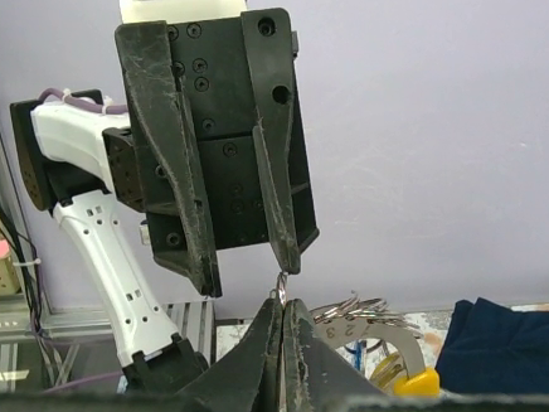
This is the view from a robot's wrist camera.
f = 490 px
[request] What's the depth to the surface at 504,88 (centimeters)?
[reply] 78.0 cm
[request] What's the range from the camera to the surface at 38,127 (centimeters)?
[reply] 50.7 cm
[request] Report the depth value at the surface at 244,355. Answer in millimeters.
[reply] 96 mm
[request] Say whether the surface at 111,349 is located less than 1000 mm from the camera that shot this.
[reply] Yep
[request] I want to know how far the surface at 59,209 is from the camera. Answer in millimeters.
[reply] 543 mm
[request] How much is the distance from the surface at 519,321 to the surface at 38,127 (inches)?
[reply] 28.5 in
